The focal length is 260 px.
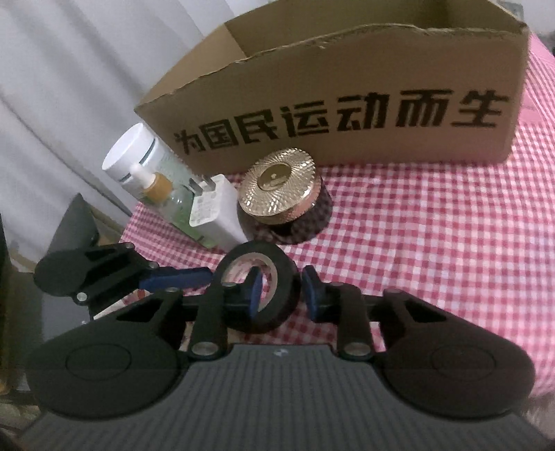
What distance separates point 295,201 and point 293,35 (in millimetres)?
287

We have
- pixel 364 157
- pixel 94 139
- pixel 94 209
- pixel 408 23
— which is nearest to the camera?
pixel 364 157

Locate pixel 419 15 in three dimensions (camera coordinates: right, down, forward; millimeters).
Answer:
(174, -249, 218)

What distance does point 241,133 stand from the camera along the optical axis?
20.7 centimetres

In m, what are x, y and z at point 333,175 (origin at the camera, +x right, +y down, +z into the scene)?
(0.044, -0.032, 0.212)

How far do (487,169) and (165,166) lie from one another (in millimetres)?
257

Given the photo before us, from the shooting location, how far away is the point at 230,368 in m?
0.050

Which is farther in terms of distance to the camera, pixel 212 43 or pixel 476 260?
pixel 212 43

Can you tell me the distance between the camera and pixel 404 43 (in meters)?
0.102

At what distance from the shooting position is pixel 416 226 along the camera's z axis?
0.515 ft

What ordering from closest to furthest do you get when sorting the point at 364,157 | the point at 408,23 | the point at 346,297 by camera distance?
the point at 346,297 < the point at 364,157 < the point at 408,23

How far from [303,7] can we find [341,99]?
23.0 cm

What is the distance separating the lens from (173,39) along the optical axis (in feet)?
3.464

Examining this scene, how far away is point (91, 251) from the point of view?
0.505 ft

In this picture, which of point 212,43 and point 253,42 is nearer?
point 212,43

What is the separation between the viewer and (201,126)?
210mm

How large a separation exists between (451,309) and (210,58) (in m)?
0.368

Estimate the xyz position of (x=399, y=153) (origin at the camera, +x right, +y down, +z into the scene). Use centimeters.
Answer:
(9.0, -4.6, 18.0)

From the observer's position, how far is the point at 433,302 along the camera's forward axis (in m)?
0.128

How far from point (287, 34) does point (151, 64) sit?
110.7cm

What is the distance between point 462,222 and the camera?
5.62 inches

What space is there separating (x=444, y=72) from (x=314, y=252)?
0.146 m

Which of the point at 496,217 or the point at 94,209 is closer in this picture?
the point at 496,217
